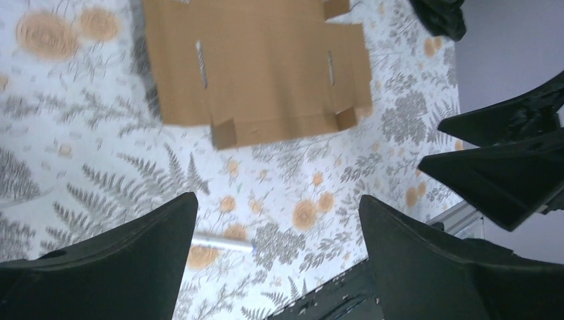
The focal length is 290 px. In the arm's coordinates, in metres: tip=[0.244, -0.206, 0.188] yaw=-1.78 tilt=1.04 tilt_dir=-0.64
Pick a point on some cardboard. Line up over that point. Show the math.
Cardboard: pixel (261, 69)
Spot straight below the gripper: (180, 184)
Gap right in the picture ≈ 0.095 m
Gap up in the picture ≈ 0.141 m
Picture right, in the arm's axes = (cos(yaw), sin(yaw)) = (cos(-1.78), sin(-1.78)) = (-0.208, -0.978)
Picture up, in the arm's axes = (-sin(yaw), cos(yaw)) = (0.978, -0.208)
Move = gap right * picture right + gap up * picture up = 0.095 * (-0.208, -0.978) + 0.141 * (0.978, -0.208) = (0.118, -0.122) m
Goal = tip + move = (0.244, -0.206) + (0.118, -0.122) = (0.362, -0.328) m
Distance to move = sqrt(0.118^2 + (-0.122)^2) = 0.170 m
Lined up already (within 0.02 m)? 0.170 >= 0.02, so no
